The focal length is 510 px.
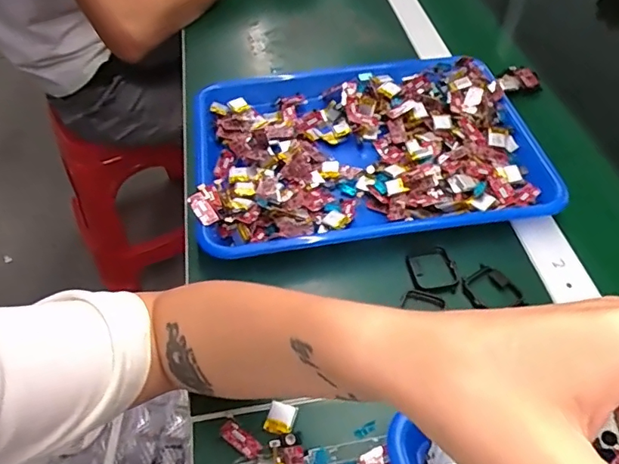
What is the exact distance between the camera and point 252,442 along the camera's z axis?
0.347 metres

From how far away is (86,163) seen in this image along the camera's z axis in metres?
1.146

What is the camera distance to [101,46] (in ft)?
3.094

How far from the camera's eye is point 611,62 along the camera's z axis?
1.523 metres

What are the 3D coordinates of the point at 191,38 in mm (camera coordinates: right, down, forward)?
(-175, -288, 763)

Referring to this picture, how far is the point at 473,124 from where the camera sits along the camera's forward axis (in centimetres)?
51.5

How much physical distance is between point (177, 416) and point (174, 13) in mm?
640

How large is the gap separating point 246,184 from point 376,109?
0.165 m

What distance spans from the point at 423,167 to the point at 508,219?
8.8 centimetres

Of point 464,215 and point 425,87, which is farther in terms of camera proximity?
point 425,87

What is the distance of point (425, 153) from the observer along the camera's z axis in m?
0.487

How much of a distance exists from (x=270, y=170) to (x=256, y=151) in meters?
0.029

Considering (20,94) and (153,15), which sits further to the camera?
(20,94)

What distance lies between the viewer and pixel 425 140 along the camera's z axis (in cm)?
51.4

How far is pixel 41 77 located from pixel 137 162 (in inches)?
10.46

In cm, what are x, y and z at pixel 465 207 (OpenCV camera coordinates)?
(13.5, -2.1, 44.4)

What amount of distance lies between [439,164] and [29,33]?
0.769 metres

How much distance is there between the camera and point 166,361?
310 mm

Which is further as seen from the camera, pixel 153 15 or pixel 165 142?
pixel 165 142

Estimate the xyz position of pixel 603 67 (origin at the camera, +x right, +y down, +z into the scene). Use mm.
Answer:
(878, -491, 1541)

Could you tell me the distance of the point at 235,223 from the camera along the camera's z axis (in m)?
0.451

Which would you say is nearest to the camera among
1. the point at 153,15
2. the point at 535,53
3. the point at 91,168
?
the point at 153,15

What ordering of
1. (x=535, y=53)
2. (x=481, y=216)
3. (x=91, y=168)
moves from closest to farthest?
1. (x=481, y=216)
2. (x=91, y=168)
3. (x=535, y=53)
